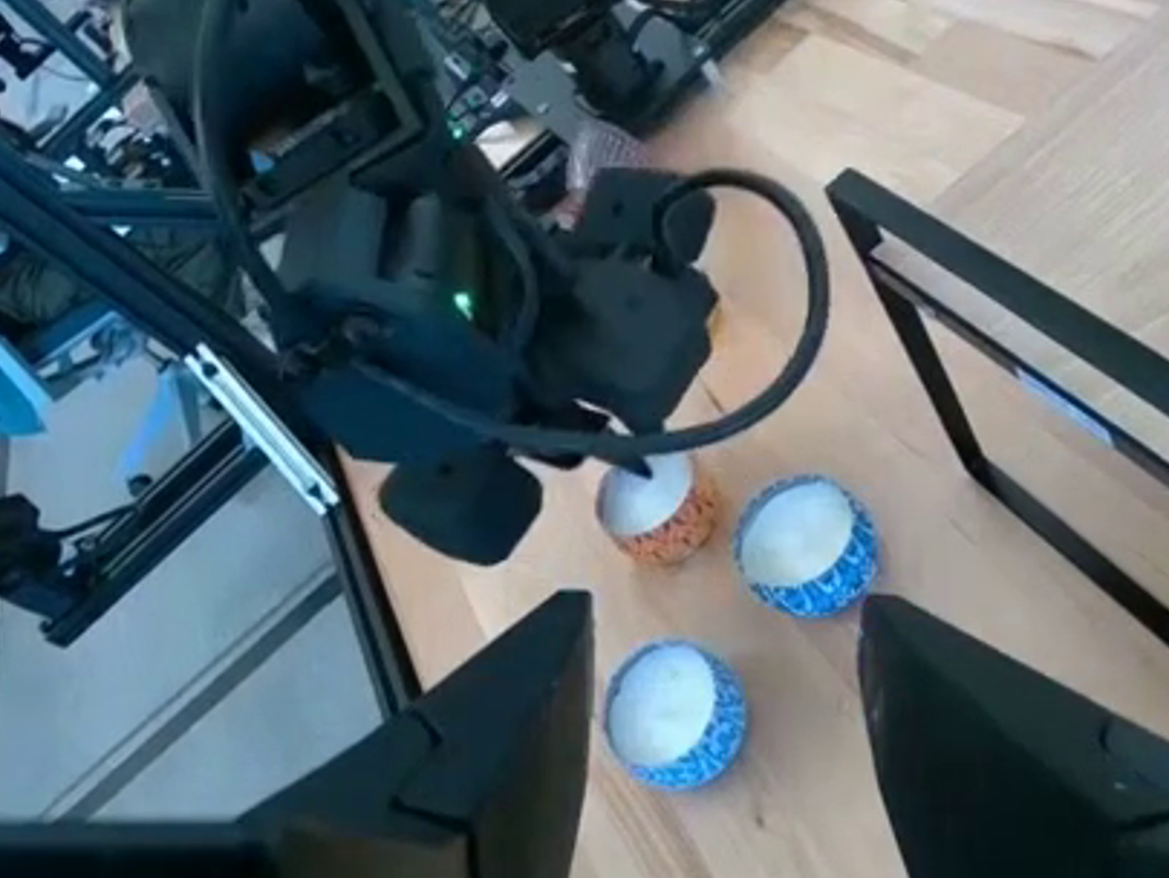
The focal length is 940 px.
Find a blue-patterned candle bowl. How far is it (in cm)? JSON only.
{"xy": [673, 714], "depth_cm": 40.4}
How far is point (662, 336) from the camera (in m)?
0.356
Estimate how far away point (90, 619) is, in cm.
76.7
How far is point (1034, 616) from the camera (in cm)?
38.0
